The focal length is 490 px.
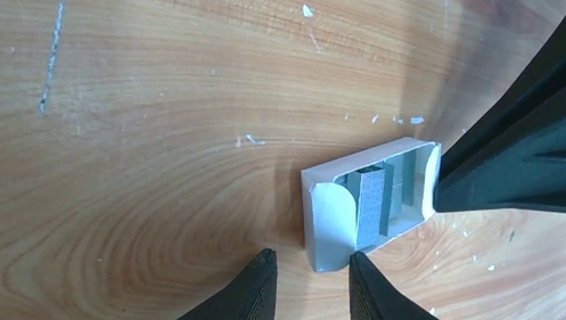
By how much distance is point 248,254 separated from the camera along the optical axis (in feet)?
0.479

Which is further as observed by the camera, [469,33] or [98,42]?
[469,33]

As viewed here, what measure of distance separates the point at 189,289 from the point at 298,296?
0.044m

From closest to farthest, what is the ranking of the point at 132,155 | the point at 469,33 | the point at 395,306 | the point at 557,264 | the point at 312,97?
the point at 395,306, the point at 132,155, the point at 312,97, the point at 469,33, the point at 557,264

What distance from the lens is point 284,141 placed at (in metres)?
0.147

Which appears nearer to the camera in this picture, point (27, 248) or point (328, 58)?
point (27, 248)

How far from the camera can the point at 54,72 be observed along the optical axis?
10.3 centimetres

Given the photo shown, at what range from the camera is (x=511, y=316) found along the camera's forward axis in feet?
0.998

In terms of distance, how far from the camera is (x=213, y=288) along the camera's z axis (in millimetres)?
140

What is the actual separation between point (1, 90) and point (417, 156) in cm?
12.8

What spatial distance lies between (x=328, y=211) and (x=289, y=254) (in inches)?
0.84

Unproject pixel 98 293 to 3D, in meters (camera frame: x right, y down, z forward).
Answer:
(-0.044, 0.032, 0.117)

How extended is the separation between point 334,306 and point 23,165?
0.384 ft

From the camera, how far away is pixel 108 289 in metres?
0.119

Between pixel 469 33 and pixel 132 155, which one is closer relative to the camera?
pixel 132 155

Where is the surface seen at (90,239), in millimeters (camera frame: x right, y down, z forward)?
(-44, 18, 114)

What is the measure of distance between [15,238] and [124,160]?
0.028 metres

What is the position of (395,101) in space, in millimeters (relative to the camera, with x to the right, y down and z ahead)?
(41, -21, 179)

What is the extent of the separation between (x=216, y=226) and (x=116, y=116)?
0.135 ft

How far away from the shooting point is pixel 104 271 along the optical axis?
117 millimetres

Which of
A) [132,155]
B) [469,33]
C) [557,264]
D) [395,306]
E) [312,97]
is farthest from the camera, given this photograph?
[557,264]

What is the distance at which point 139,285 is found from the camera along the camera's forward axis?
4.88 inches

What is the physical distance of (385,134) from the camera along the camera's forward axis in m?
0.178
